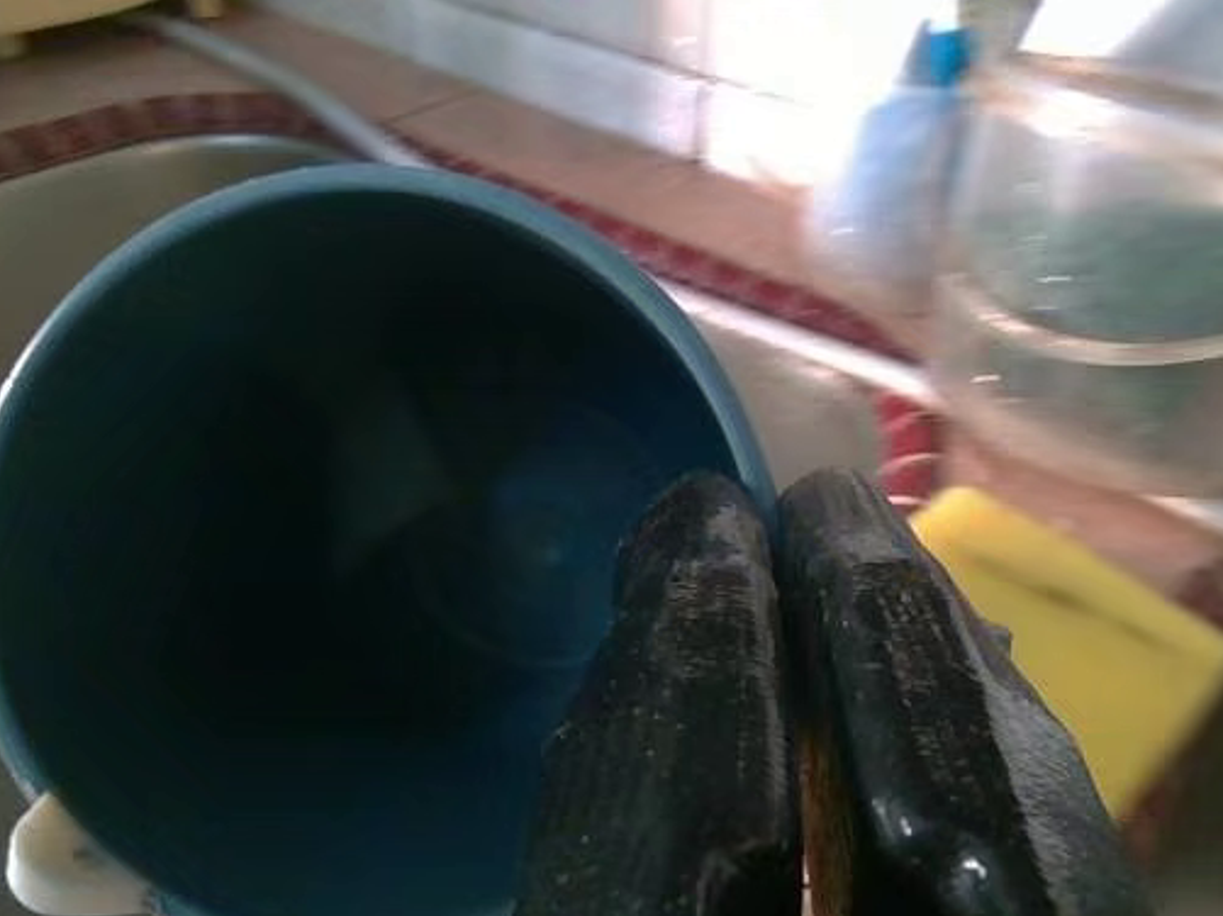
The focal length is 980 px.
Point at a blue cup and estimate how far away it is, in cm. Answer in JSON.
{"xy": [315, 466], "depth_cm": 15.6}
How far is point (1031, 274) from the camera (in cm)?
24.5
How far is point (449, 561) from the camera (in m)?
0.170
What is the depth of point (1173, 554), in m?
0.257
